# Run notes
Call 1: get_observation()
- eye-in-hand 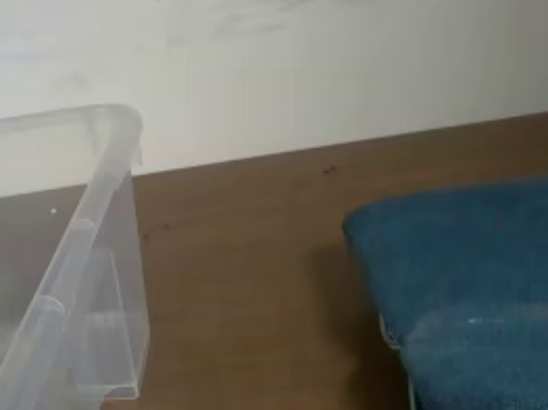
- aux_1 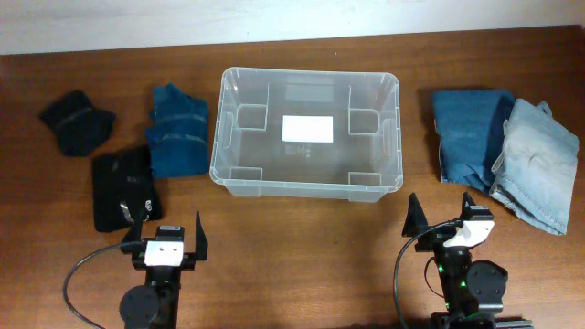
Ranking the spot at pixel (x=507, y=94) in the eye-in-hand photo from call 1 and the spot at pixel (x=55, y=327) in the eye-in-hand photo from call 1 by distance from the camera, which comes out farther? Farther: the spot at pixel (x=507, y=94) in the eye-in-hand photo from call 1
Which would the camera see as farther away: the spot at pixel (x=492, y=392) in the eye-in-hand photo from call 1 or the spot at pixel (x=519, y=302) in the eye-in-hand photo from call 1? Farther: the spot at pixel (x=519, y=302) in the eye-in-hand photo from call 1
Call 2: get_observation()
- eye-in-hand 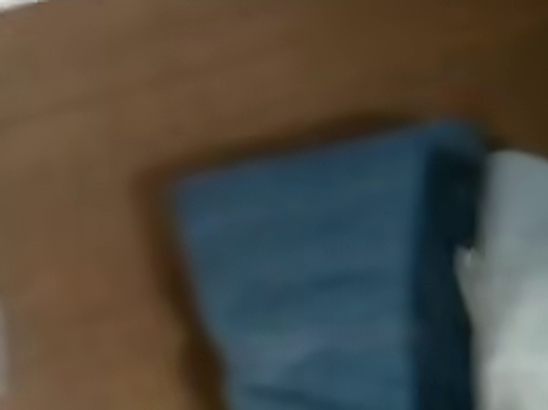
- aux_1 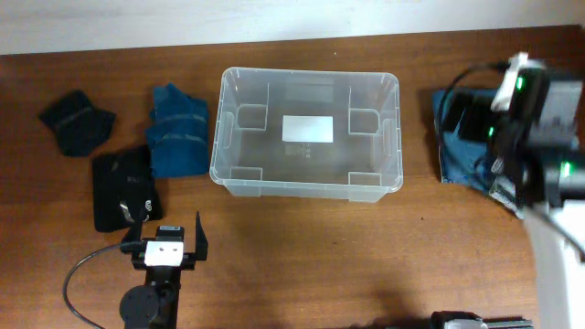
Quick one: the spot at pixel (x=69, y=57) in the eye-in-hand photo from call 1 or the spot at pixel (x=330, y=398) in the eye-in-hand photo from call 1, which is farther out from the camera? It would be the spot at pixel (x=69, y=57) in the eye-in-hand photo from call 1.
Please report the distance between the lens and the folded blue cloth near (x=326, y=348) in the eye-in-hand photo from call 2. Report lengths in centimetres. Its depth is about 37.1 centimeters.
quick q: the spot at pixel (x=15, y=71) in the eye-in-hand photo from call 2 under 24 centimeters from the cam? no
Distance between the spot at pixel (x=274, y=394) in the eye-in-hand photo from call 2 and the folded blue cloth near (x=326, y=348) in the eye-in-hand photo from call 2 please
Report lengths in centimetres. Around 3.9 centimeters, point to point.
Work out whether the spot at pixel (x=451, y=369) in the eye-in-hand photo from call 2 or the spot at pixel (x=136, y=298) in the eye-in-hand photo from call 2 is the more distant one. The spot at pixel (x=136, y=298) in the eye-in-hand photo from call 2 is the farther one.
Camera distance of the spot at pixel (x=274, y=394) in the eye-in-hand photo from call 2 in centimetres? About 35.5 centimeters from the camera.
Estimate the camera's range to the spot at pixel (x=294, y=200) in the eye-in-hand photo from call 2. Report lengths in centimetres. The camera is 40.4 centimeters from the spot at pixel (x=294, y=200) in the eye-in-hand photo from call 2.
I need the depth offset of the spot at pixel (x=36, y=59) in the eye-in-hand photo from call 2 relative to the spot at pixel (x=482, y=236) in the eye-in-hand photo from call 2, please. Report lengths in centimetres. 13.9 centimeters farther.
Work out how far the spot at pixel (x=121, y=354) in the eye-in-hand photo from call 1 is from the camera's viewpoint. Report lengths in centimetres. Roughly 35.3 centimeters.
